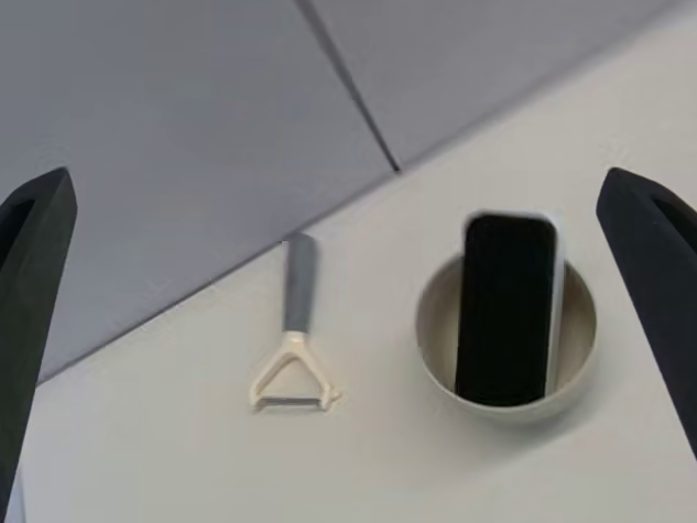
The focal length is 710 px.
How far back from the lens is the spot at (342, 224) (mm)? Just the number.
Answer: 611
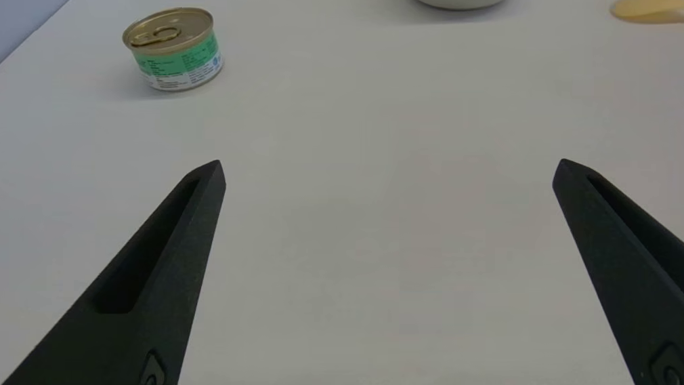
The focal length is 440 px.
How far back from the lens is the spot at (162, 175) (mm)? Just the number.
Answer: 279
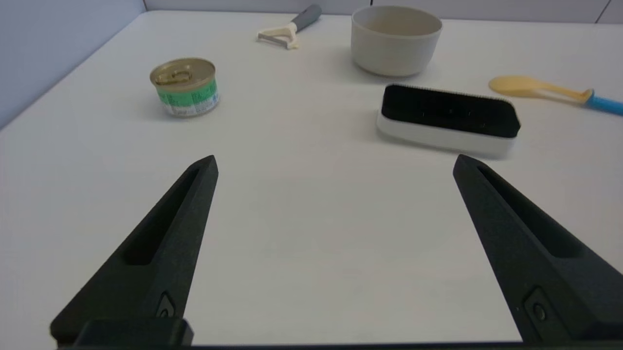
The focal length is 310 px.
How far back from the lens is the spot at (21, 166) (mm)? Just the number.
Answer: 291
